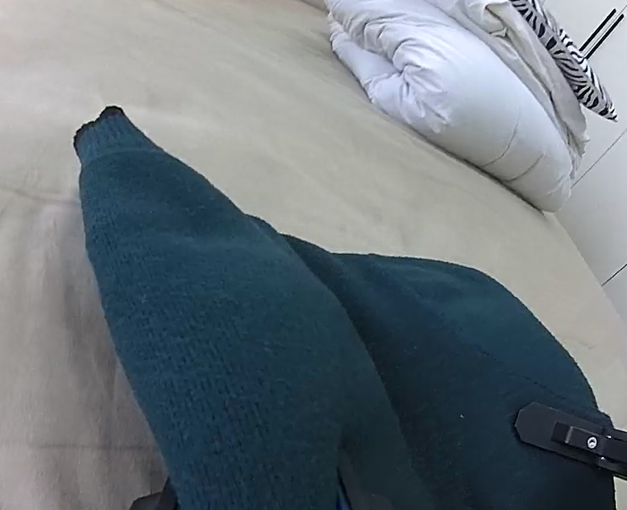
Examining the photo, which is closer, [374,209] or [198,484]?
[198,484]

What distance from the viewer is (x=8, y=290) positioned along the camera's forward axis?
142mm

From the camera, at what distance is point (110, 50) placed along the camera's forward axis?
1.205ft

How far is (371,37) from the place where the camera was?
2.661 ft

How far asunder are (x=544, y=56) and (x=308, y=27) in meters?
0.695

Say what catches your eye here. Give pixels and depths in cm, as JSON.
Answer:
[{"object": "white duvet", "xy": [452, 78], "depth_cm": 65.6}, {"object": "dark teal knit sweater", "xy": [231, 353], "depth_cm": 9.8}]

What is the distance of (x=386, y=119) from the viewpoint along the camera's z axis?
2.250ft

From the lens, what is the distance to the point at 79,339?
147 millimetres

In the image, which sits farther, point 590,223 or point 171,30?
point 590,223

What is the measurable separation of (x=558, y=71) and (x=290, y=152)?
2.370 ft

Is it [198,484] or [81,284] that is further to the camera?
[81,284]

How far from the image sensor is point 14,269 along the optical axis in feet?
0.494

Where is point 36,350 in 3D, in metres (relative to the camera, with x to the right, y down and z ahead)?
(-0.105, 0.032, 0.133)

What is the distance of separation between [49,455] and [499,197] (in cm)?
83.5

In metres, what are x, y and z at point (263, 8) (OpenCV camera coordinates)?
(-0.115, -0.721, 1.066)

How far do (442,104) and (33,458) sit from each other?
2.402 ft

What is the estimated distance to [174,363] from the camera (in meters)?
0.096

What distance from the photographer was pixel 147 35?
45.0 centimetres
